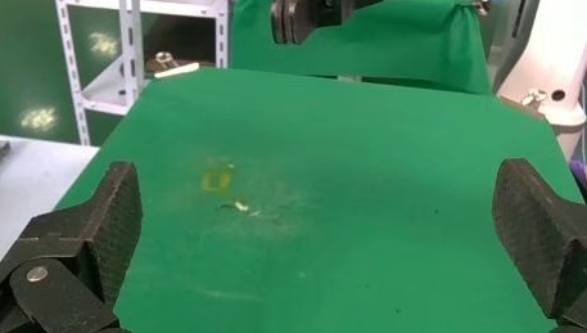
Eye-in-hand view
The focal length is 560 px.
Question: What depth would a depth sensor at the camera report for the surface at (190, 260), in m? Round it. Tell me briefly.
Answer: The camera is separated from the surface at (190, 260) by 0.6 meters.

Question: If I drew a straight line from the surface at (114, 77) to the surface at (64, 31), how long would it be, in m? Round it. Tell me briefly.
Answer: From the surface at (114, 77) to the surface at (64, 31) it is 0.3 meters.

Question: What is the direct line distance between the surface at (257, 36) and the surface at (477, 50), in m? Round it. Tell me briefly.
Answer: The Euclidean distance from the surface at (257, 36) to the surface at (477, 50) measures 0.5 meters.

